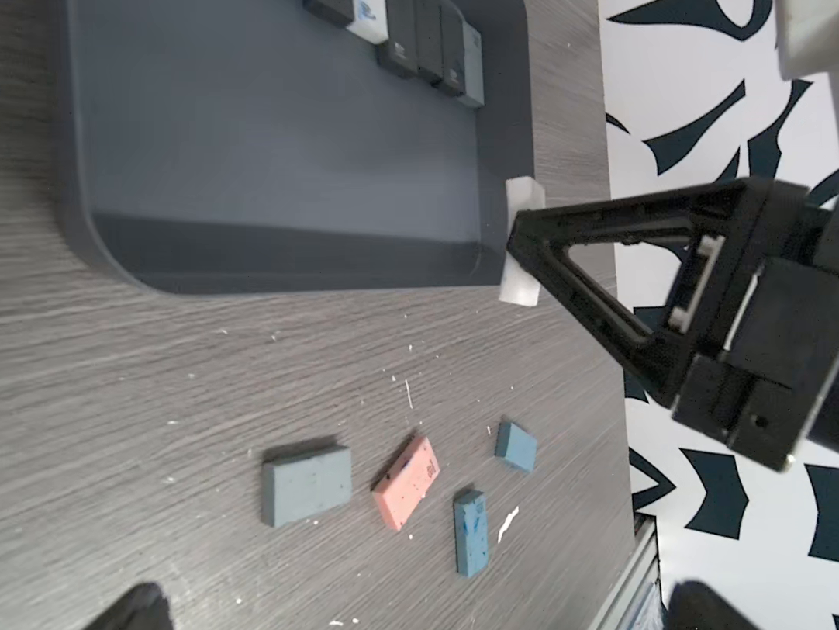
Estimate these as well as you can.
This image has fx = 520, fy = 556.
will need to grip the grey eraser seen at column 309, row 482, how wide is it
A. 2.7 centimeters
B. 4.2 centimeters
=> A. 2.7 centimeters
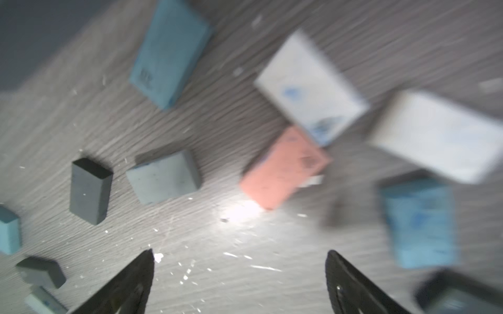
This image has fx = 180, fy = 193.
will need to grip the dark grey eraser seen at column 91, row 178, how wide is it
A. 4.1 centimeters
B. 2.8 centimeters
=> B. 2.8 centimeters
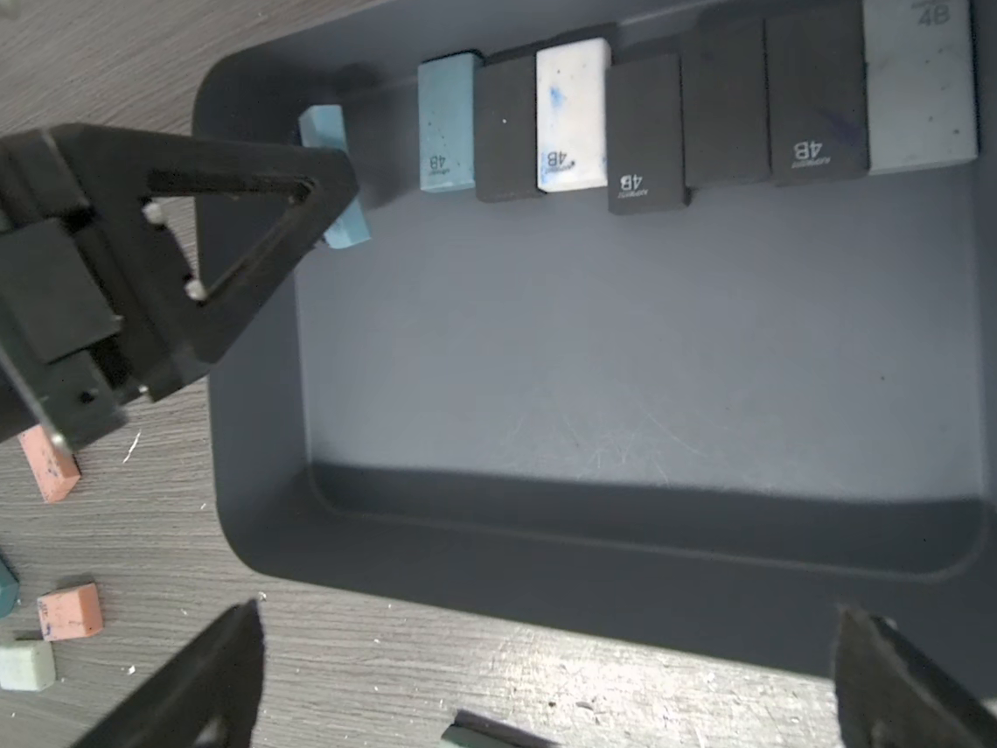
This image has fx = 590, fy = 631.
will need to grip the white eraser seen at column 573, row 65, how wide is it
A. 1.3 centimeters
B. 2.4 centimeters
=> B. 2.4 centimeters
